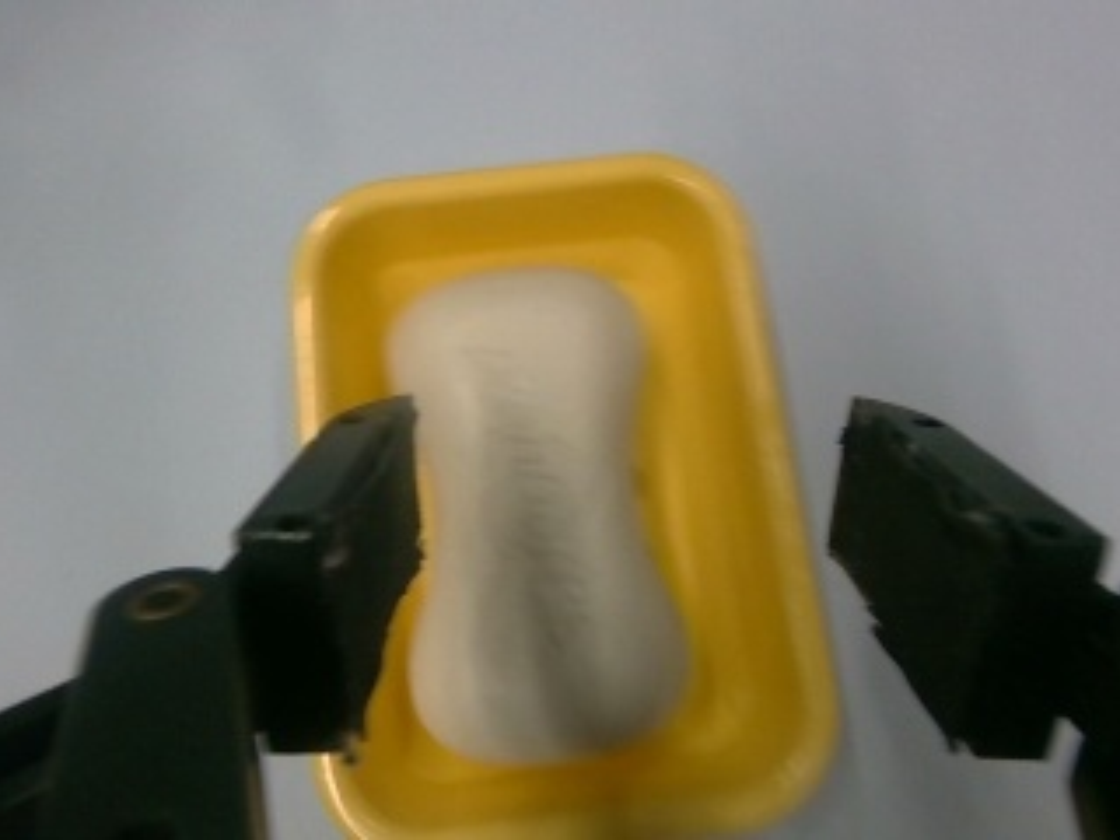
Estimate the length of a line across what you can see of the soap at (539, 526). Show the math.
True span ≈ 8.9 cm
Edges: (523, 270), (555, 762)
Span in pixels = √((555 - 523)² + (762 - 270)²) = 493 px
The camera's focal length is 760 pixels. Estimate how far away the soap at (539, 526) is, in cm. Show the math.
Distance = focal length × true span / span in pixels = 760 × 8.9 / 493 = 13.7 cm
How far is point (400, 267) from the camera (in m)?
0.169
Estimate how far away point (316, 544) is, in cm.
6.9
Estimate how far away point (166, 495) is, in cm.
17.7
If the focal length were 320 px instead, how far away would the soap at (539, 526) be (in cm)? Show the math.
Distance = focal length × true span / span in pixels = 320 × 8.9 / 493 = 5.8 cm
